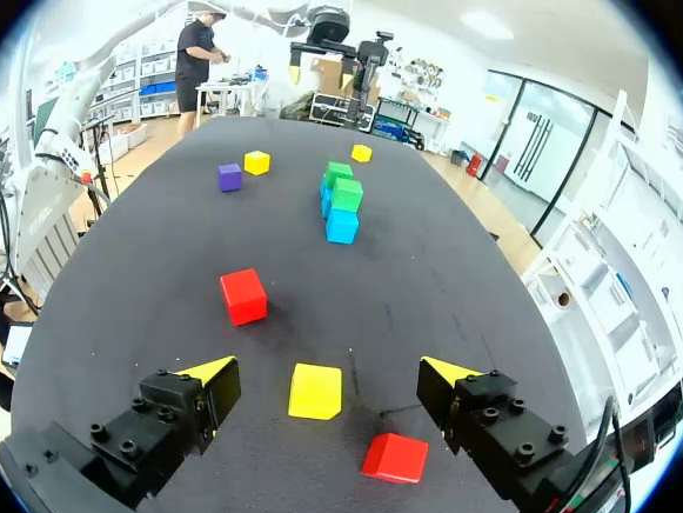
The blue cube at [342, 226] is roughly 0.033 m across.
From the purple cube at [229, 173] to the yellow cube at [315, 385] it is 0.294 m.
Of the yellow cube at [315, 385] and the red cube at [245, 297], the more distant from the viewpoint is the red cube.
